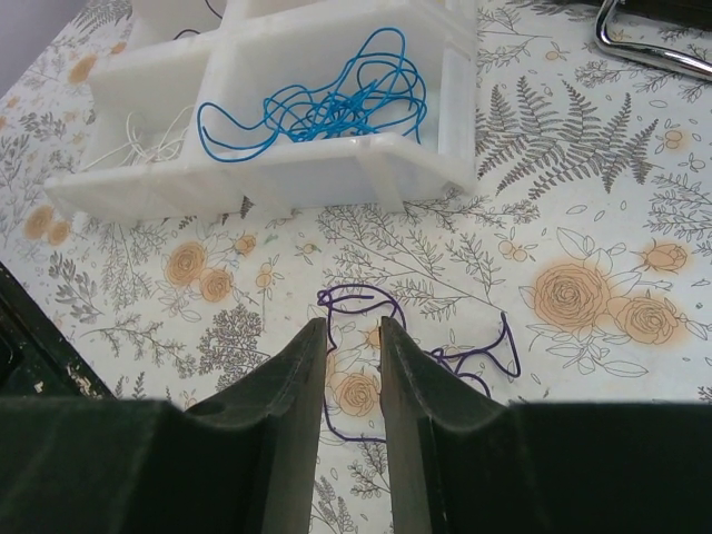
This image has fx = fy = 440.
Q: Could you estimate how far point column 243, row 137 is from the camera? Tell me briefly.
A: About 32.6 centimetres from the camera.
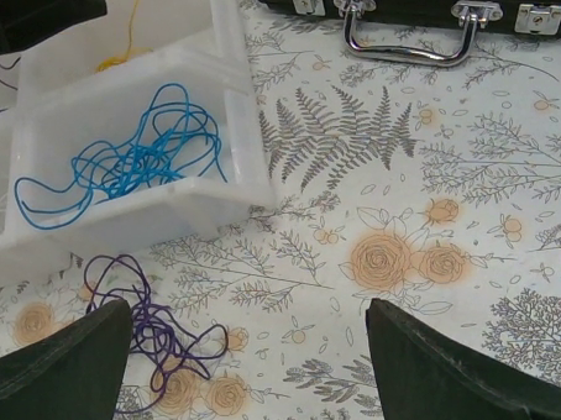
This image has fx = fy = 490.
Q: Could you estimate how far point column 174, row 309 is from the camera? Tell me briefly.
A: About 36.4 centimetres from the camera.
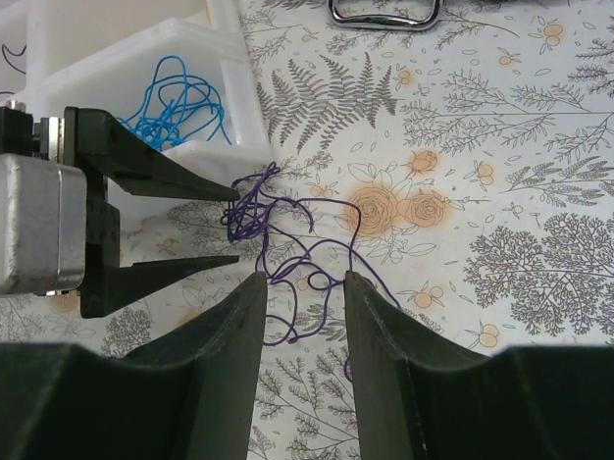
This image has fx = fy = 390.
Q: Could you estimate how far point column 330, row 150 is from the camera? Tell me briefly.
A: About 32.3 centimetres from the camera.
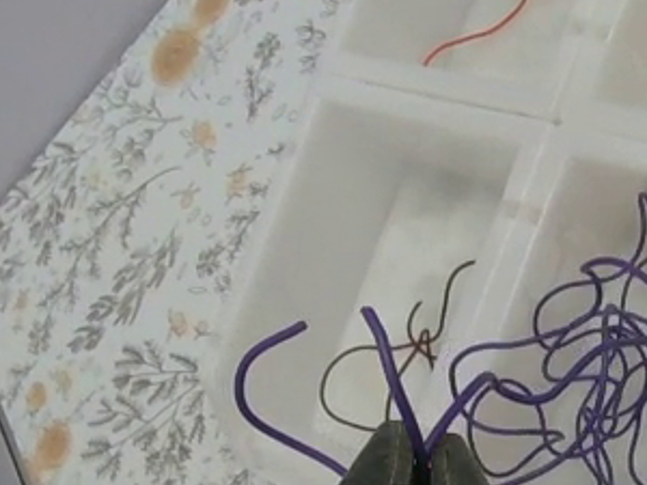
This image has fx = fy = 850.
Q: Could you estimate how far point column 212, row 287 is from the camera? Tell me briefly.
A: About 49.4 centimetres from the camera.
